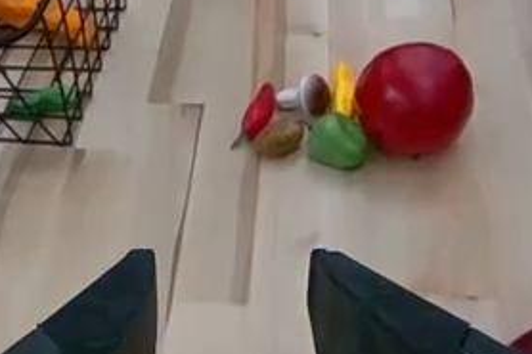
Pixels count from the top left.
Given the smooth yellow elongated pepper at (345, 73) and the glossy red tomato at (416, 85), return the one closer to the camera. Use a full sentence.
Of the smooth yellow elongated pepper at (345, 73) and the glossy red tomato at (416, 85), the camera is closer to the glossy red tomato.

What distance is there between the smooth yellow elongated pepper at (345, 73) and the glossy red tomato at (416, 85)? Answer in centimeters. Use a full sentence.
The distance of the smooth yellow elongated pepper at (345, 73) from the glossy red tomato at (416, 85) is about 7.4 centimeters.

Planning a pinch grasp: is the green pepper at (335, 132) narrower than the 2 centimeters finger gap?
no

